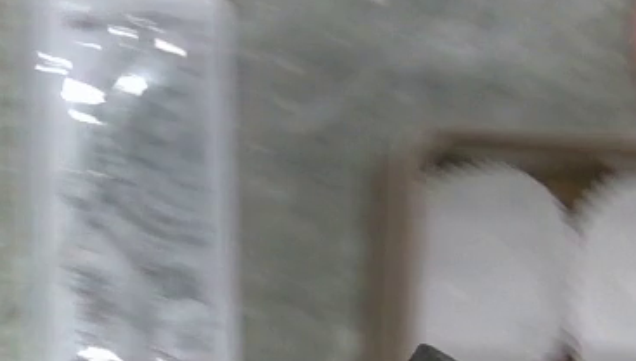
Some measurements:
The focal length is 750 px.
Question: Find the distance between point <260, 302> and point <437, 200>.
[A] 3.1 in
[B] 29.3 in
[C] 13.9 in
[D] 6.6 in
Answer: [A]

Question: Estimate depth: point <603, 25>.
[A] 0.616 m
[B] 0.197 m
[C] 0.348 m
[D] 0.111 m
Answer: [C]

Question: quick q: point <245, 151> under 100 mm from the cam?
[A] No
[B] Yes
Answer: [A]

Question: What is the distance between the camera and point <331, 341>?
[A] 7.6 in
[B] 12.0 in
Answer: [B]

